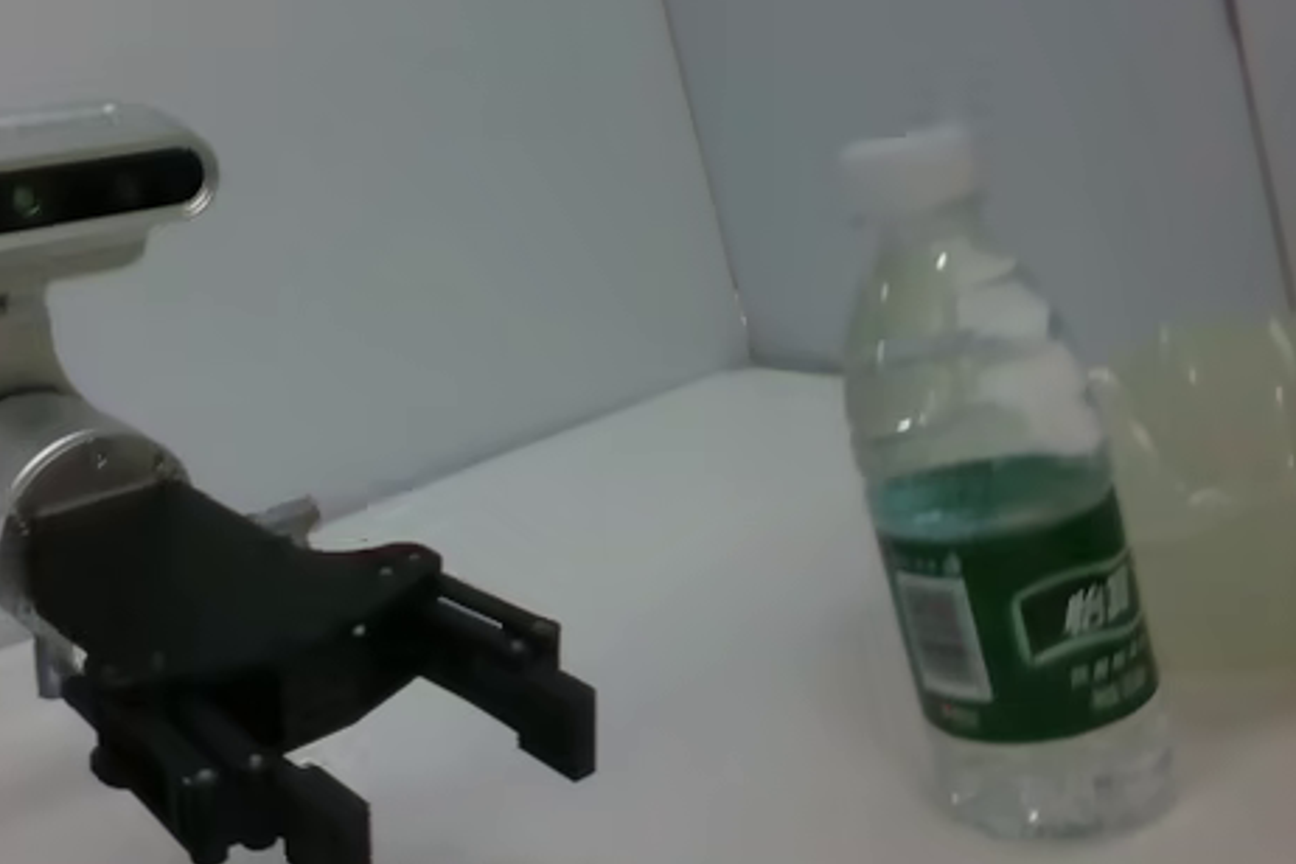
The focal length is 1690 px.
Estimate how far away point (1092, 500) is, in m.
0.404
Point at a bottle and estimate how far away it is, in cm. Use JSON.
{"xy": [1005, 568], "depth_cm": 40.4}
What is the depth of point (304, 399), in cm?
90.7
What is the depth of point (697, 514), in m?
0.758
